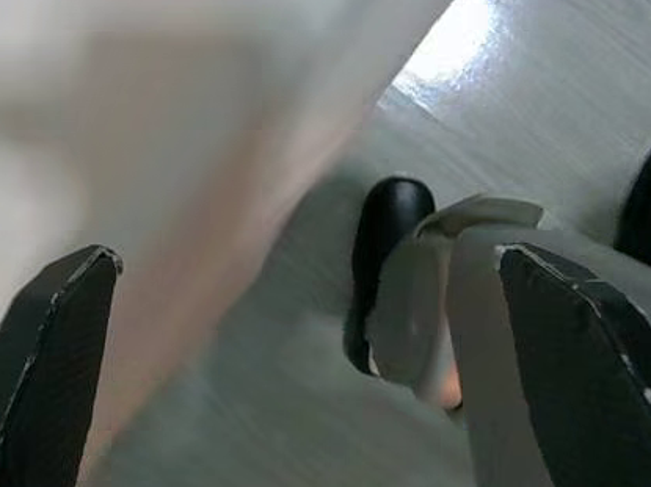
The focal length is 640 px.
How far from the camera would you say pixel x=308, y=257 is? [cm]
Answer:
The depth is 65 cm.
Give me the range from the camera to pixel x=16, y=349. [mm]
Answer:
I'd say 74 mm.
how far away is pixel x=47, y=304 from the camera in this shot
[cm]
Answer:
Close to 8 cm.
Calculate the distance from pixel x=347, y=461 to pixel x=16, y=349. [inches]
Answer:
Estimated: 26 in.
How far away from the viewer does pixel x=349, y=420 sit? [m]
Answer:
0.68 m or so.
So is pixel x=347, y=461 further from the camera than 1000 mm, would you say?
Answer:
No
